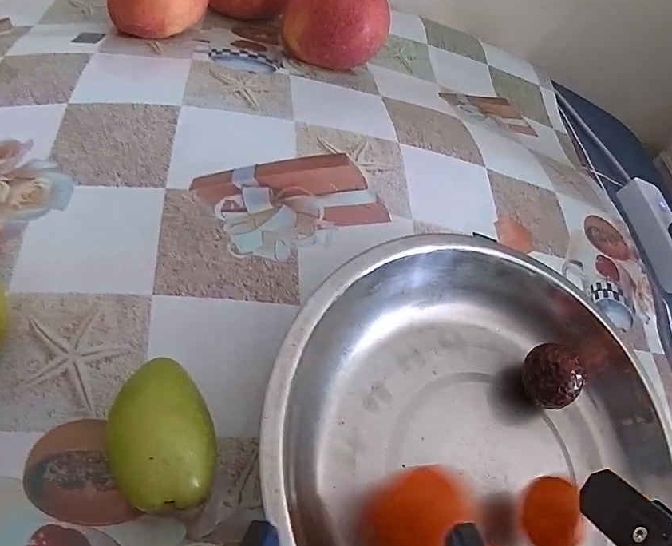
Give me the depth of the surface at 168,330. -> 19.5 centimetres
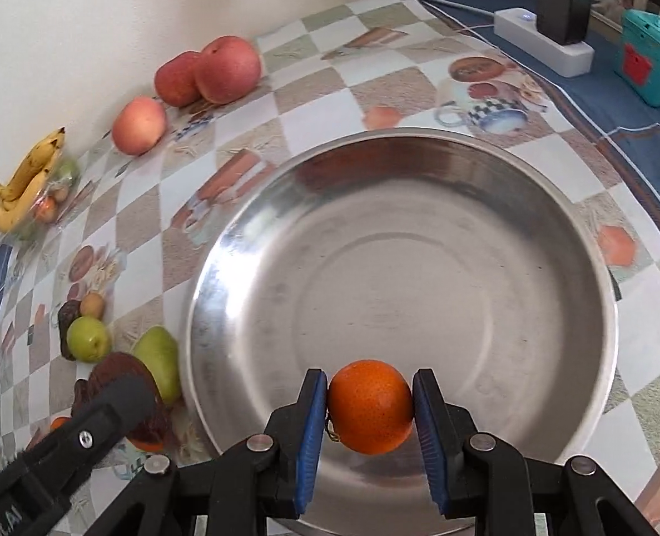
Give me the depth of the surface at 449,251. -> 19.4 centimetres
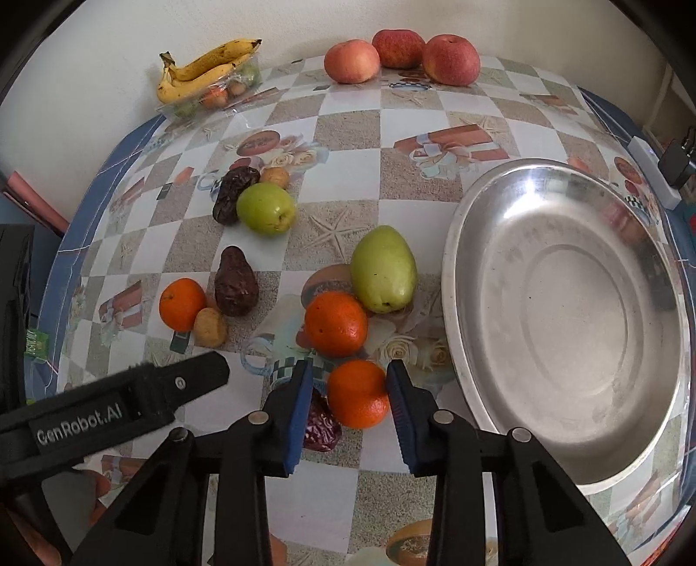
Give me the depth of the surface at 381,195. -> 19.4 centimetres
